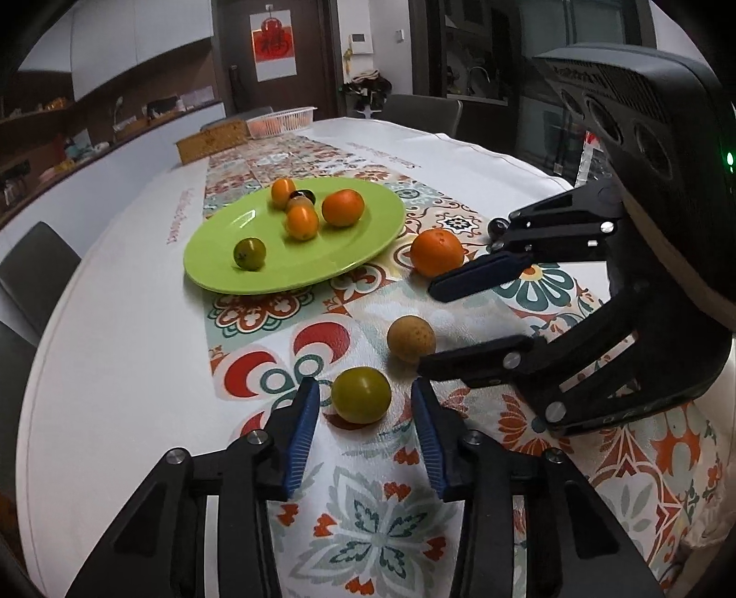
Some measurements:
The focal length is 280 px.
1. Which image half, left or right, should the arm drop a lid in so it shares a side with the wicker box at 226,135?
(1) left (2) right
1
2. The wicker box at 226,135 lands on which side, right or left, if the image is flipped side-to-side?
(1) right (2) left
1
